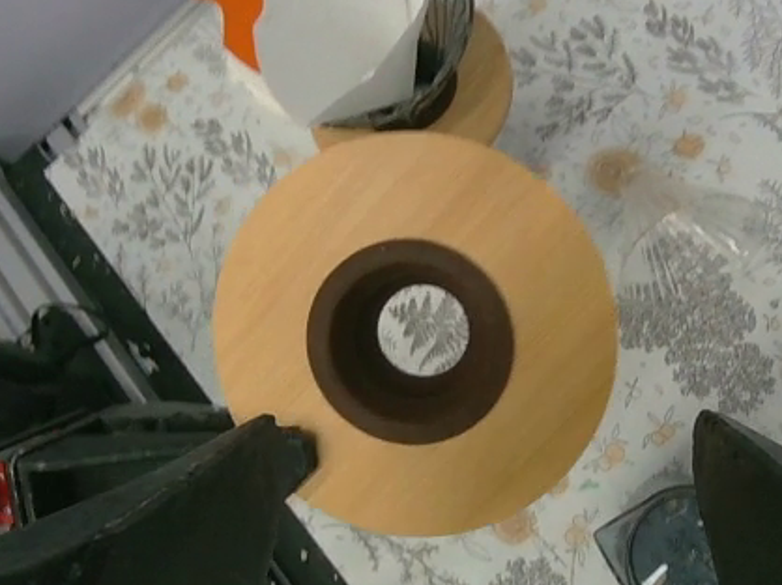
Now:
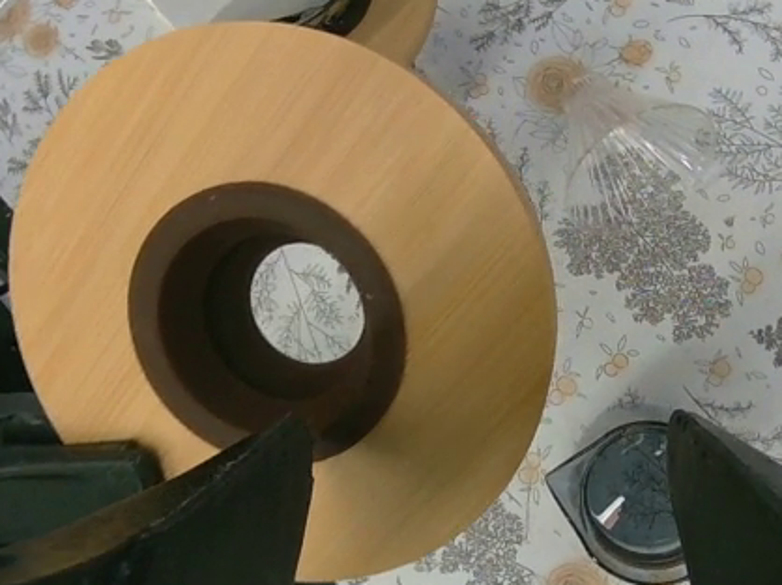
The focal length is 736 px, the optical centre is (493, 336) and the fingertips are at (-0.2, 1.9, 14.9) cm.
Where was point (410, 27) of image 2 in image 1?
[489, 118]
